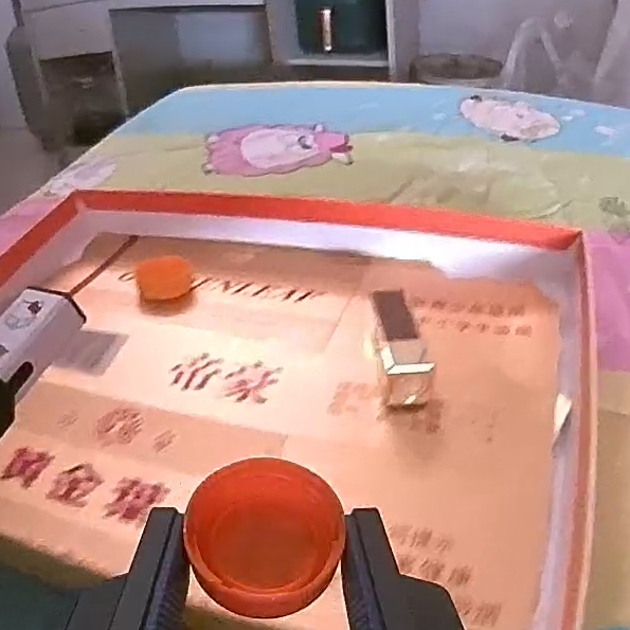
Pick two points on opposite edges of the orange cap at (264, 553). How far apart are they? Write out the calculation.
Real size: about 3.0 cm
Endpoints: (264, 457), (264, 617)
Apparent size = 617 - 457 = 160 px
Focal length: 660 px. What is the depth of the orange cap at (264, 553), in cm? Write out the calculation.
Distance = focal length * real size / apparent size = 660 * 3.0 / 160 = 12.4 cm
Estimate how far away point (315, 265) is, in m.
0.347
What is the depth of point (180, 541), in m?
0.107
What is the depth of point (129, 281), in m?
0.358
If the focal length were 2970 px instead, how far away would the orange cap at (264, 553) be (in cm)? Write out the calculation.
Distance = focal length * real size / apparent size = 2970 * 3.0 / 160 = 55.7 cm
